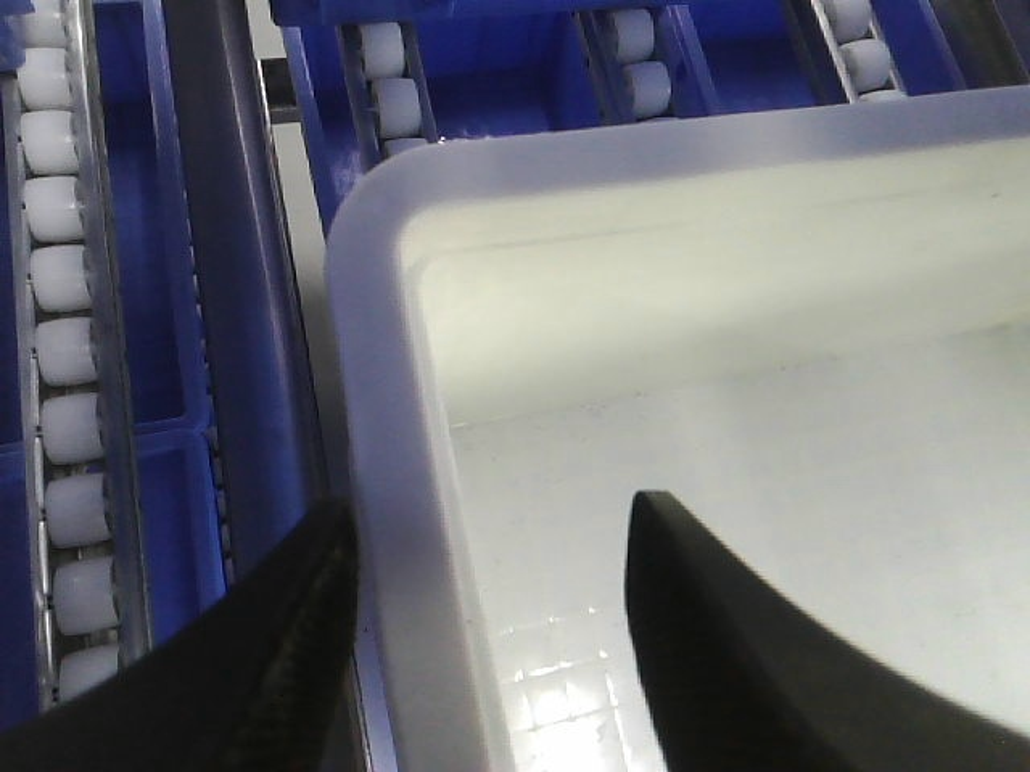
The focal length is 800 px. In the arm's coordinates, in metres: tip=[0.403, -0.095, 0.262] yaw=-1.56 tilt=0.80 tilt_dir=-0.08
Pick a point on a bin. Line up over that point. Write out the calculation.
Bin: at (725, 320)
Spot straight below the gripper: (488, 562)
Error right in the image ≈ 0.089 m
Error up in the image ≈ 0.095 m
Image right, in the arm's axes = (cos(yaw), sin(yaw)) = (cos(-1.56), sin(-1.56)) = (0.011, -1.000)
Image up, in the arm's axes = (-sin(yaw), cos(yaw)) = (1.000, 0.011)
Move = error right · image right + error up · image up = 0.089 · (0.011, -1.000) + 0.095 · (1.000, 0.011) = (0.096, -0.088) m
Target = tip + move = (0.403, -0.095) + (0.096, -0.088) = (0.499, -0.183) m
Length of the move = √(0.096² + (-0.088)²) = 0.130 m
Lined up before the move (within 0.02 m)? 0.130 ≥ 0.02, so no
